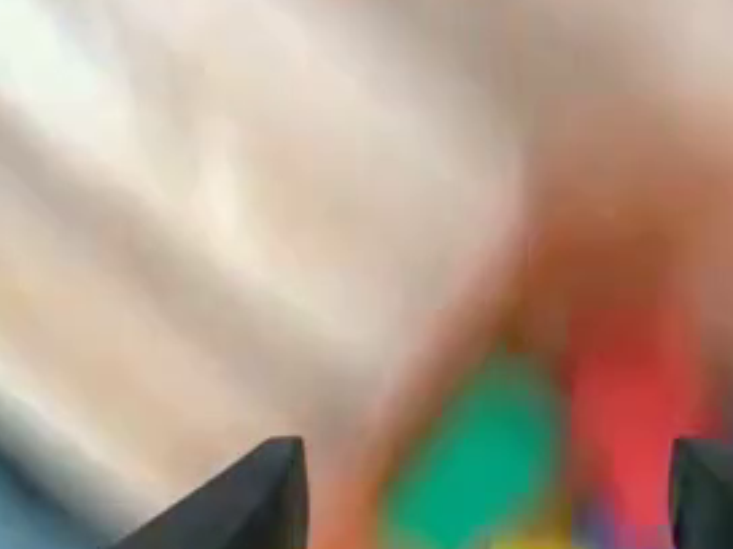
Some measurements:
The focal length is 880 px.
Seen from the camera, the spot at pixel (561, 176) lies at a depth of 23.5 centimeters.
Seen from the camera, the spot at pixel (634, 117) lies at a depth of 22.6 centimeters.
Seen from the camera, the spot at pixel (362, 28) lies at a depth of 23.7 centimeters.
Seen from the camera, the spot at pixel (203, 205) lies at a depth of 26.5 centimeters.
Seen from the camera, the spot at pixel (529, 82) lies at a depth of 23.0 centimeters.
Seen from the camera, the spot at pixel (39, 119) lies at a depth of 27.0 centimeters.
